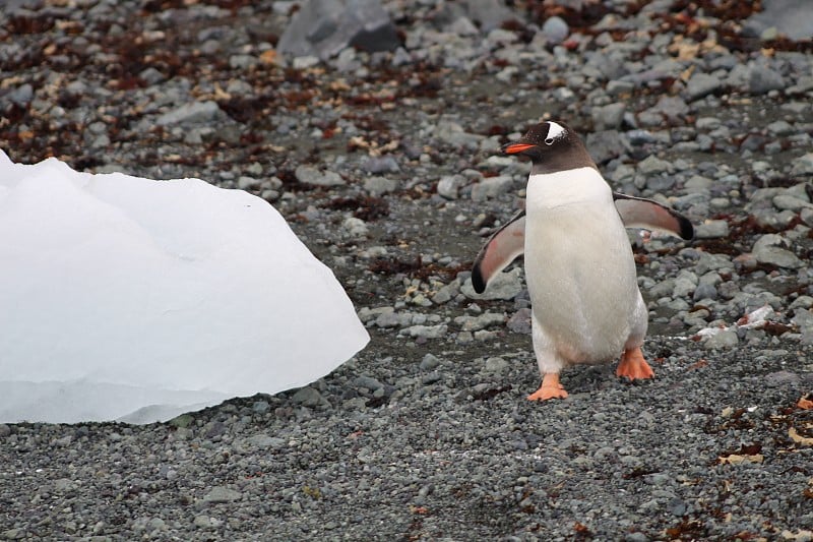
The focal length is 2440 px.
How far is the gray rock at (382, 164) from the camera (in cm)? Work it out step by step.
Edges: (361, 166), (398, 163)
Actual size ≈ 29.8 cm
Size in the image = √((398 - 361)² + (166 - 163)²) = 37 px
Distance from the camera = focal length · actual size / size in the image = 2440 · 29.8 / 37 = 1965.2 cm
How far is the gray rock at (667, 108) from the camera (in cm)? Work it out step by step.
Edges: (638, 115), (689, 108)
Actual size ≈ 43.5 cm
Size in the image = √((689 - 638)² + (115 - 108)²) = 51 px
Distance from the camera = focal length · actual size / size in the image = 2440 · 43.5 / 51 = 2081.2 cm
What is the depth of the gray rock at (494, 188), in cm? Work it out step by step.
Edges: (470, 194), (513, 180)
Actual size ≈ 34.1 cm
Size in the image = √((513 - 470)² + (194 - 180)²) = 45 px
Distance from the camera = focal length · actual size / size in the image = 2440 · 34.1 / 45 = 1849.0 cm
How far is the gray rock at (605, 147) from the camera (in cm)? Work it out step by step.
Edges: (589, 152), (625, 136)
Actual size ≈ 31.3 cm
Size in the image = √((625 - 589)² + (152 - 136)²) = 39 px
Distance from the camera = focal length · actual size / size in the image = 2440 · 31.3 / 39 = 1958.3 cm
